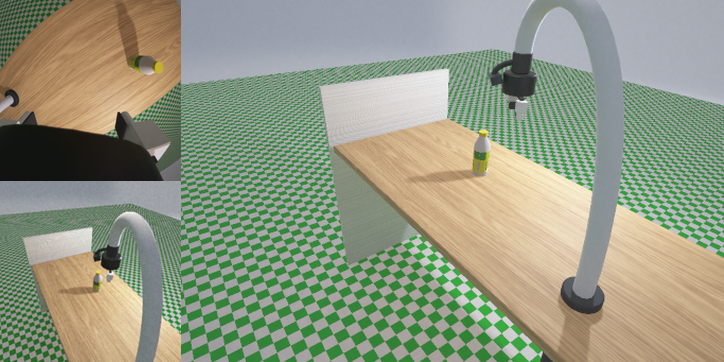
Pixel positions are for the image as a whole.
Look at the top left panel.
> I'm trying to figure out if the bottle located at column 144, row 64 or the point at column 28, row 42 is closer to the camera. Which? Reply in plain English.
Between the bottle located at column 144, row 64 and the point at column 28, row 42, the lens is nearest to the bottle located at column 144, row 64.
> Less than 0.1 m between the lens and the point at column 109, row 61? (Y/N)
N
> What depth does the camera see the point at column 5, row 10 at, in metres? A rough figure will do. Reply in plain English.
The point at column 5, row 10 has a depth from the camera of 0.67 m.
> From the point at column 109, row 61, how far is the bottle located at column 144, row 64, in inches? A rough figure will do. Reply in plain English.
The 3D distance between the point at column 109, row 61 and the bottle located at column 144, row 64 comes to 6 in.
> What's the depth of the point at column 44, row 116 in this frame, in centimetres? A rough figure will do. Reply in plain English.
From where the picture was taken, the point at column 44, row 116 is about 42 cm away.
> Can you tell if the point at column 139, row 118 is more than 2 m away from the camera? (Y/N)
N
